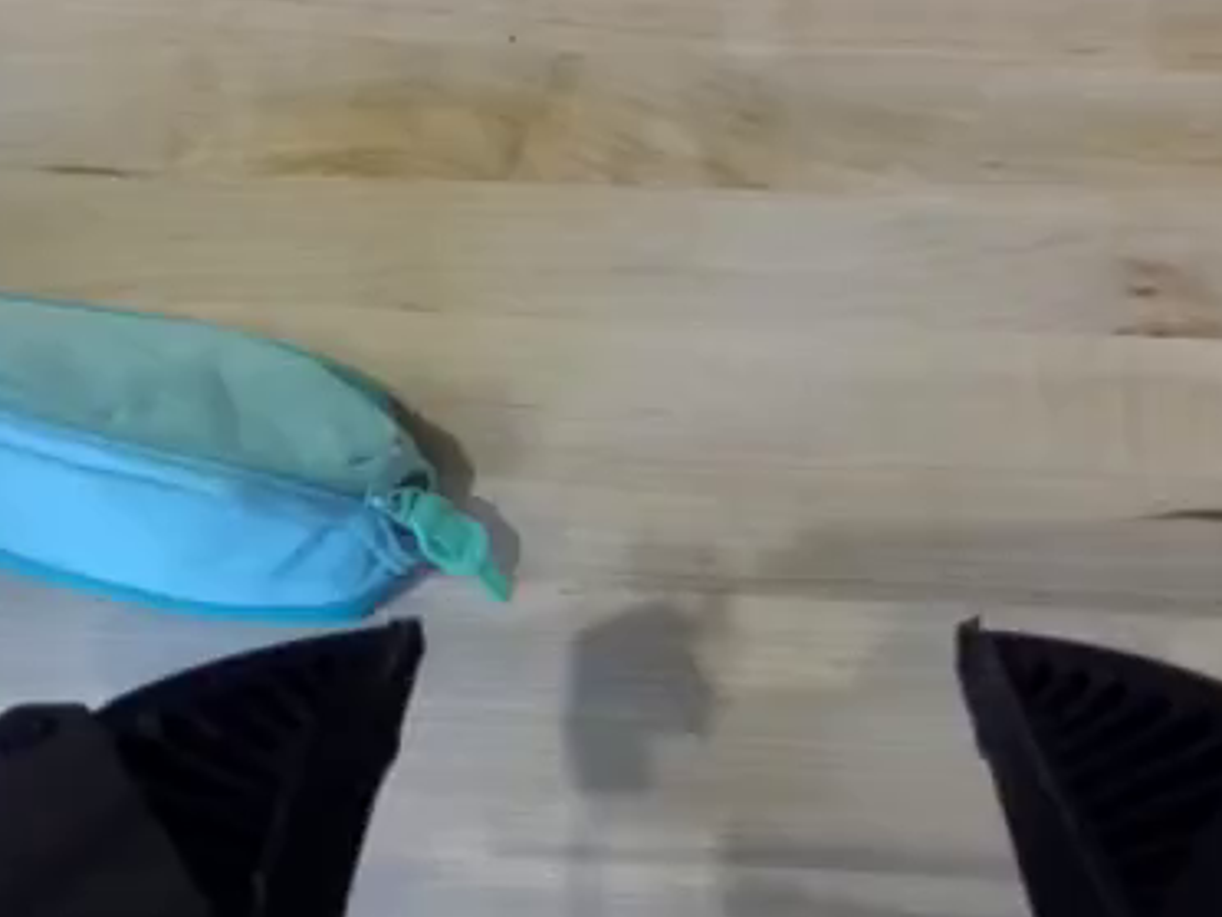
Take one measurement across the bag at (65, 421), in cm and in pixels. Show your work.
Physical span ≈ 8.6 cm
Endpoints: (44, 574), (82, 308)
Apparent span = sqrt((82 - 44)^2 + (574 - 308)^2) = 269 px
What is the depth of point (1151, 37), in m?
0.41
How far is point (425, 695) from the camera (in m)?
0.40
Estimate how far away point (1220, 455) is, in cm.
39.6
